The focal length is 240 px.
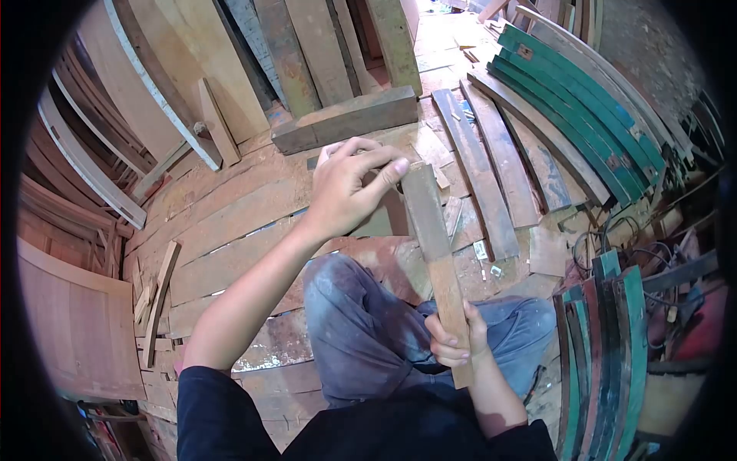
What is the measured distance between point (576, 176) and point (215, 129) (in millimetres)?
1531

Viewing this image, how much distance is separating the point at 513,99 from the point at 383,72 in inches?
26.57

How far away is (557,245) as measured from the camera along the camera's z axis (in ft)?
2.10

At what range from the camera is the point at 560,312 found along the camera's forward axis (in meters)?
0.55

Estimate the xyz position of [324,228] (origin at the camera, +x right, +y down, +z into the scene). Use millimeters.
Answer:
(-53, 3, 236)

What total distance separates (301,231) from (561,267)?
0.82 m

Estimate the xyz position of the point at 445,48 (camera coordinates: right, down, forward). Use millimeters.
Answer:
(426, -1094, 1098)

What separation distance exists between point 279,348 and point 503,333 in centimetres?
70.6

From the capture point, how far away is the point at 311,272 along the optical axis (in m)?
0.48

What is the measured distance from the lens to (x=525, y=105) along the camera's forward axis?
0.69m

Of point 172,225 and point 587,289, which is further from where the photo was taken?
point 172,225

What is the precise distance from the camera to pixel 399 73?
793mm

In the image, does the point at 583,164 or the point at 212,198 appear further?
the point at 212,198

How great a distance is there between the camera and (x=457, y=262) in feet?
2.32

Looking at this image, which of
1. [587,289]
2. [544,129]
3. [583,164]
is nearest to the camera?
[587,289]

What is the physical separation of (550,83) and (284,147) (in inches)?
41.74

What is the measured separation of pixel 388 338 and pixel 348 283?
15.8 cm

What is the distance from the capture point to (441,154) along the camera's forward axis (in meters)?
0.84

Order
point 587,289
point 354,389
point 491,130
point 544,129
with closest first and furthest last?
point 354,389 → point 587,289 → point 544,129 → point 491,130

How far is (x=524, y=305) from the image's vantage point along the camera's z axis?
0.49m

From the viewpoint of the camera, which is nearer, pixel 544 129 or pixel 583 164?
pixel 583 164

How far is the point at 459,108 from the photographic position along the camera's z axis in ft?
2.83

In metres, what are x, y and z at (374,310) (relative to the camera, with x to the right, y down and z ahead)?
(-0.004, 0.185, 0.498)
